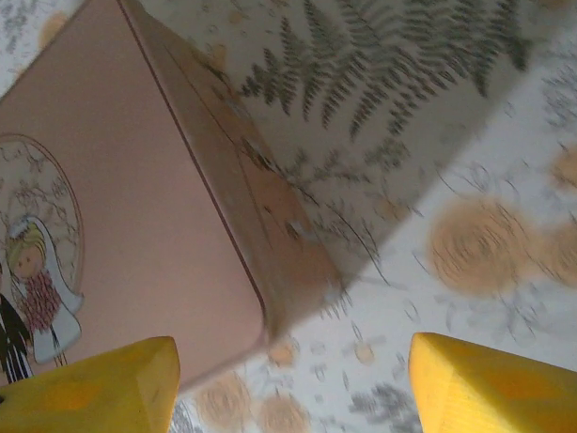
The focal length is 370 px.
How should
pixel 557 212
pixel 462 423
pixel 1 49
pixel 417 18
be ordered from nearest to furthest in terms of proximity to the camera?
pixel 462 423
pixel 557 212
pixel 417 18
pixel 1 49

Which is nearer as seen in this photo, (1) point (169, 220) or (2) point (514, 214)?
(1) point (169, 220)

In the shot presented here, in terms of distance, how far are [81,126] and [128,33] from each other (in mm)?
45

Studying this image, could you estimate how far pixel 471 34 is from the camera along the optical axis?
17.7 cm

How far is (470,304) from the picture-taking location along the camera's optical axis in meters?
0.173

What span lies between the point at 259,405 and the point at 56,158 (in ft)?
0.562

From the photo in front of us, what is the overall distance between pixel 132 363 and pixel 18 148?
0.516ft

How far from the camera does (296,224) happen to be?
7.26 inches

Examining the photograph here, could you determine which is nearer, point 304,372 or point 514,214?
point 514,214

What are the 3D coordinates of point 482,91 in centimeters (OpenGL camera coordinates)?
(9.3, 6.0, -17.4)

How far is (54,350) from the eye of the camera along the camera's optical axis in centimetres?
16.2

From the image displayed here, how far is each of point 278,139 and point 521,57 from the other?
127 millimetres

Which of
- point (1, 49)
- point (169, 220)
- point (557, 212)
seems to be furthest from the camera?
point (1, 49)

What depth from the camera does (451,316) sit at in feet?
0.576

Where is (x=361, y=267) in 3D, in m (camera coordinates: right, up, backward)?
(0.038, -0.027, -0.194)

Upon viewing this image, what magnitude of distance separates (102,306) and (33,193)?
0.229 ft

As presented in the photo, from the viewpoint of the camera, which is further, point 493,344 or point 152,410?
point 493,344

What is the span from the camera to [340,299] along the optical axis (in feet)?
0.650

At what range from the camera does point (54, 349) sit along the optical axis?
162mm

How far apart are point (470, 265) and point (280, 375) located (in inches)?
4.70

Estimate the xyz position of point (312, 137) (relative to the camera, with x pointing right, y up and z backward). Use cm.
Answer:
(1.3, 4.4, -20.7)

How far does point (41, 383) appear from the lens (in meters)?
0.069

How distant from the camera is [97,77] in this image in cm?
15.8
